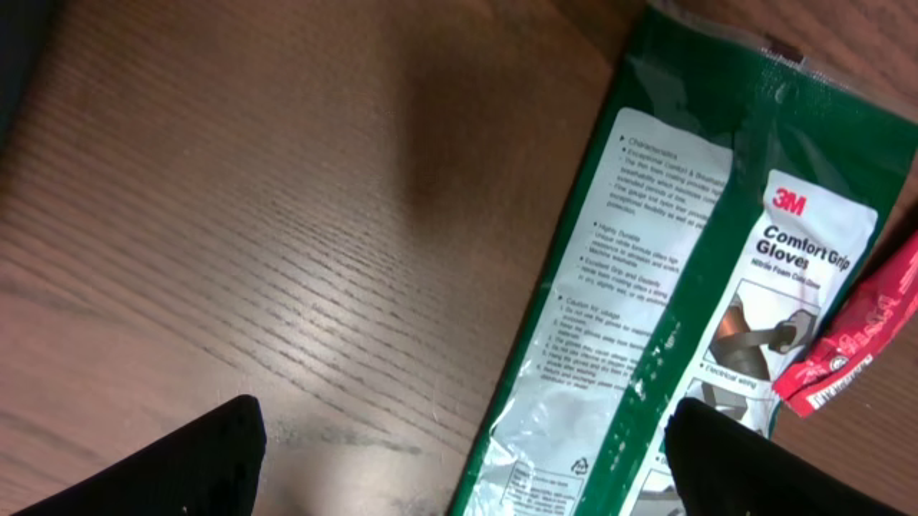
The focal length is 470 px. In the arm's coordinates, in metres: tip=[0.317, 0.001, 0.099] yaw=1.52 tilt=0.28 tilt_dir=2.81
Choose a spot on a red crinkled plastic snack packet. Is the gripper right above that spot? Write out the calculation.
Red crinkled plastic snack packet: pixel (881, 306)
Spot straight below the gripper: (440, 288)
Error right in the image ~ 0.192 m
Error up in the image ~ -0.005 m
Image right, in the arm's axes = (cos(yaw), sin(yaw)) = (cos(1.52), sin(1.52)) = (0.051, 0.999)
Image up, in the arm's axes = (-sin(yaw), cos(yaw)) = (-0.999, 0.051)
Move = error right * image right + error up * image up = 0.192 * (0.051, 0.999) + (-0.005) * (-0.999, 0.051) = (0.015, 0.192) m
New position = tip + move = (0.317, 0.001) + (0.015, 0.192) = (0.332, 0.193) m
Distance to move = sqrt(0.015**2 + 0.192**2) = 0.193 m
Lined up (within 0.02 m)? 0.193 >= 0.02, so no
